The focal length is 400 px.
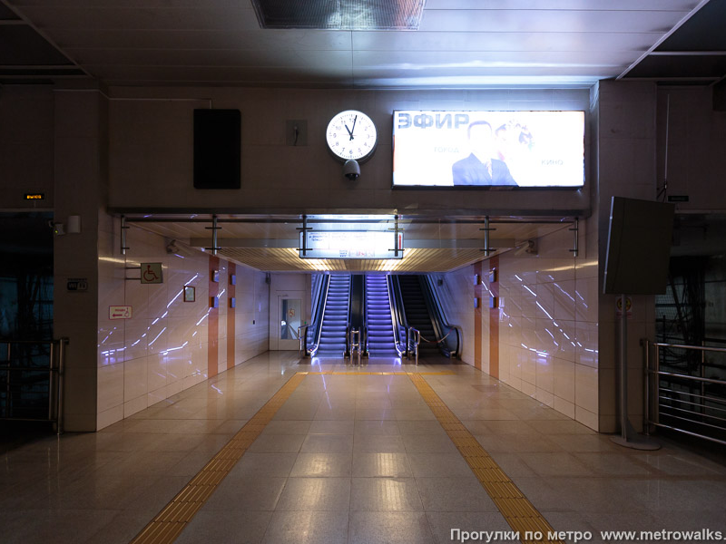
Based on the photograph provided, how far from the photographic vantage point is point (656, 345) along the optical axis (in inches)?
169

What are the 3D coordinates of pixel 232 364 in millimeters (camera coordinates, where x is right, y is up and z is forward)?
(-2922, -2088, 8814)

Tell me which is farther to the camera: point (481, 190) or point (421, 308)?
point (421, 308)

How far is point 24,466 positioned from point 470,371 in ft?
23.7

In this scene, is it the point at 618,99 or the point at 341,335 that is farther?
the point at 341,335

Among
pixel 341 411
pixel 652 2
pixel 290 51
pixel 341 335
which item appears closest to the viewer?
pixel 652 2

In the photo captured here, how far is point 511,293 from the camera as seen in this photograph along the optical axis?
22.9ft

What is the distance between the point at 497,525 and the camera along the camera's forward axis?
2.56 metres

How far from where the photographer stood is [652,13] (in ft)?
11.1

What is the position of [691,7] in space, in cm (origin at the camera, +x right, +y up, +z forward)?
(272, 219, 333)

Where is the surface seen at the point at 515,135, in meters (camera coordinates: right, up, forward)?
(1.76, 1.57, 4.59)

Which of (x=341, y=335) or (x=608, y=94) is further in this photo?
(x=341, y=335)

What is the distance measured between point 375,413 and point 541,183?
11.4ft

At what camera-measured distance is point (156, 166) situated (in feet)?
15.1

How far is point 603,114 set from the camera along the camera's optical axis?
4.54m

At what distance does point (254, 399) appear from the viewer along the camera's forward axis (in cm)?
580

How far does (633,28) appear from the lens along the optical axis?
142 inches

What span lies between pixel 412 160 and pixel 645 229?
250 centimetres

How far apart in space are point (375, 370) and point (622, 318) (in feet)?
16.9

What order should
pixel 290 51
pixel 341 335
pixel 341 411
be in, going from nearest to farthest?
pixel 290 51 → pixel 341 411 → pixel 341 335

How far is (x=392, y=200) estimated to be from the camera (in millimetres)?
4613

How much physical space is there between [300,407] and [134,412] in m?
2.14

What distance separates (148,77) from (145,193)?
130 cm
